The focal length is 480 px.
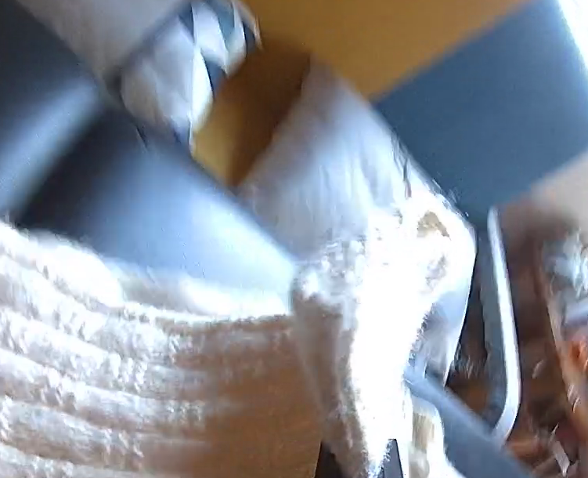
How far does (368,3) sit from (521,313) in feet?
3.618

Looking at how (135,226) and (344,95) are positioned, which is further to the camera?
(344,95)

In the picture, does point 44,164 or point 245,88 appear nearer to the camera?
point 44,164

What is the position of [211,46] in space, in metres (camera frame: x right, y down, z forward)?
(-0.097, -0.221, 0.516)

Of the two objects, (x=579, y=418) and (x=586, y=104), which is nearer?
(x=586, y=104)

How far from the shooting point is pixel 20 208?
0.201 meters

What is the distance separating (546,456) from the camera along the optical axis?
1.108 m

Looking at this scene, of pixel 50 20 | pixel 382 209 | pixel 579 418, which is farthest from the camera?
pixel 579 418

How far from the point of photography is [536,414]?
3.757 feet

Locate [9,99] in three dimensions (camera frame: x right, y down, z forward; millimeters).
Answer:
(-148, -78, 213)

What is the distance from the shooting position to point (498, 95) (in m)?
0.721

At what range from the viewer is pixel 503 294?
836 mm

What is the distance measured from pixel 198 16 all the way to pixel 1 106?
0.346 metres

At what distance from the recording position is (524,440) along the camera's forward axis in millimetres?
1122

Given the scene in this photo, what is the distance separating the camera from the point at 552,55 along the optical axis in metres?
0.674

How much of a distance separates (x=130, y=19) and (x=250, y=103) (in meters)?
0.296

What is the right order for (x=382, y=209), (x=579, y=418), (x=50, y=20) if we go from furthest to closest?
1. (x=579, y=418)
2. (x=382, y=209)
3. (x=50, y=20)

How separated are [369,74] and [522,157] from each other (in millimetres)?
323

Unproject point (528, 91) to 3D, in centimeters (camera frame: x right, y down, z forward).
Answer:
(38.1, -26.2, 71.7)

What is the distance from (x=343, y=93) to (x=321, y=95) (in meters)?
0.034

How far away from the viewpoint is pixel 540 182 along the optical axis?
32.68 inches

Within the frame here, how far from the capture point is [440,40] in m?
0.666

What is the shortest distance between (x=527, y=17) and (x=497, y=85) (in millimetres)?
128
